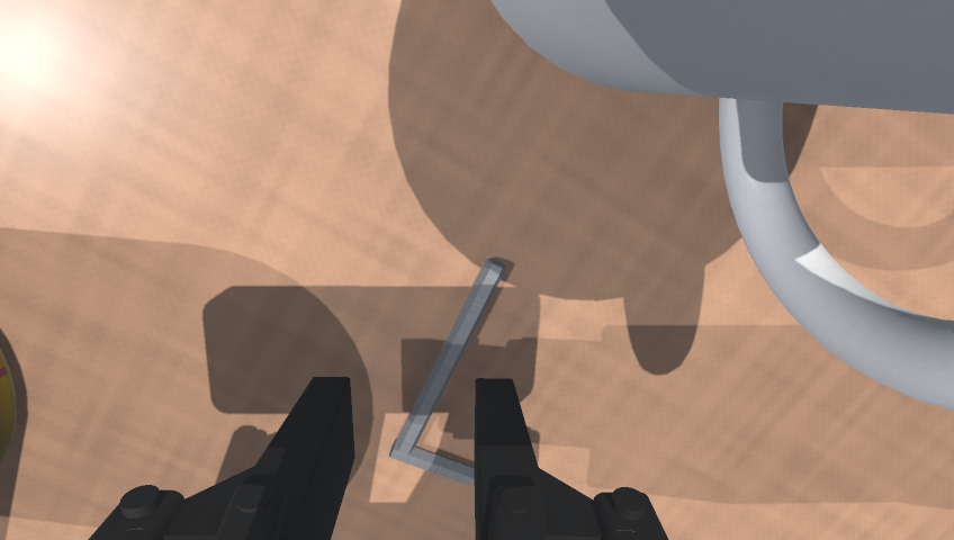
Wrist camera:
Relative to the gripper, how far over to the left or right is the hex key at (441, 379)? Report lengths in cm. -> 0.5 to the right
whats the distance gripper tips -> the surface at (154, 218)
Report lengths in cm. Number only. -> 7.0
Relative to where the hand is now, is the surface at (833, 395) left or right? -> right
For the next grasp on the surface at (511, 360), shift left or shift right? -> right
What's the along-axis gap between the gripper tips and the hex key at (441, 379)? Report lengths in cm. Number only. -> 1.7
